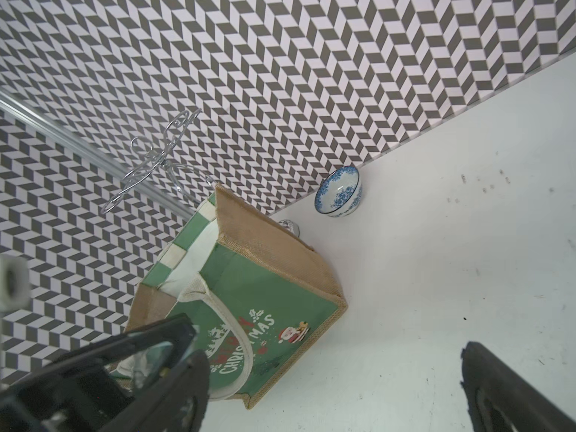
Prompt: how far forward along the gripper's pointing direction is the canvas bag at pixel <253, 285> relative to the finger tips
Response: 8.1 inches

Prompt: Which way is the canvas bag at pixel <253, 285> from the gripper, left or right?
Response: left

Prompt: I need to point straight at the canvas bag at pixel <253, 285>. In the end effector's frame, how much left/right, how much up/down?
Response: 3.7 inches to the left, 5.7 inches down

